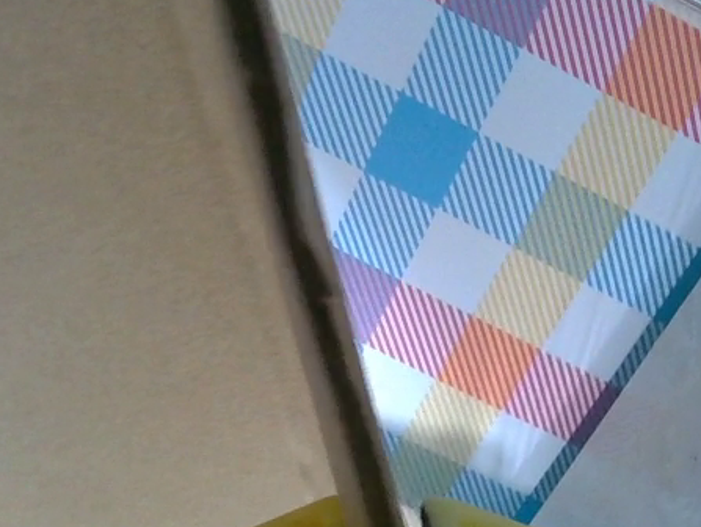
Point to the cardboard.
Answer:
(76, 231)

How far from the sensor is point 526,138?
61.7 cm

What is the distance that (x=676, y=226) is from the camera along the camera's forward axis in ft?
2.04

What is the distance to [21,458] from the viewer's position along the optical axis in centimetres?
16.1

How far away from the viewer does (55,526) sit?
168mm

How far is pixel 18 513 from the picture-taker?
0.567ft

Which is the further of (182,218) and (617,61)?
(617,61)

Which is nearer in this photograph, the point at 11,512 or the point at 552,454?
the point at 11,512

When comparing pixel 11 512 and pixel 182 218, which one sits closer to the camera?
pixel 182 218

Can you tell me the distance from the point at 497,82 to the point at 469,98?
31 mm

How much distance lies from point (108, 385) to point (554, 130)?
56.2cm

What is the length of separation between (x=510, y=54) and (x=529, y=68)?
2.3 cm

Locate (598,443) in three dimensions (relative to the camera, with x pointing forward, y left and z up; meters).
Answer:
(0.604, -0.252, -0.183)

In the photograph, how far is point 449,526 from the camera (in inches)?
3.01

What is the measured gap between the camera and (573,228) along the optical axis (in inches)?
24.98

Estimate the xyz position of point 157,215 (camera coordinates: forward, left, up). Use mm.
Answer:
(118, 36, 9)

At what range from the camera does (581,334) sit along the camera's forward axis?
2.177 feet
